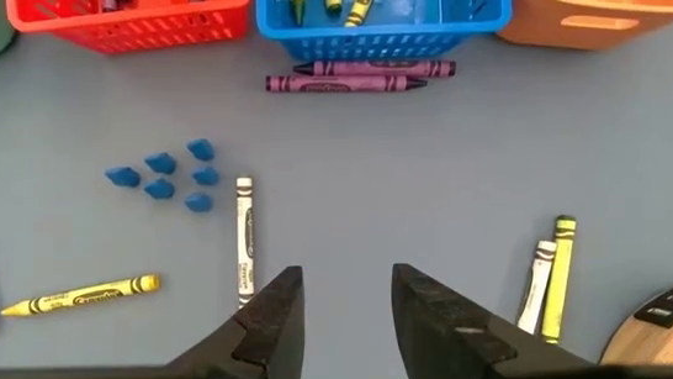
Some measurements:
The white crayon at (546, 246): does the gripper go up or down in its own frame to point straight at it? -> down
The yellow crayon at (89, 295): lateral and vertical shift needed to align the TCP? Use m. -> left by 0.135, then down by 0.062
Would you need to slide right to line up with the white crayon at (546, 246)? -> Yes.
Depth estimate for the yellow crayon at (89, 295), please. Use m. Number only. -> 0.225
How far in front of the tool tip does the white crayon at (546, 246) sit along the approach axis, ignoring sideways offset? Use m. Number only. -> 0.106
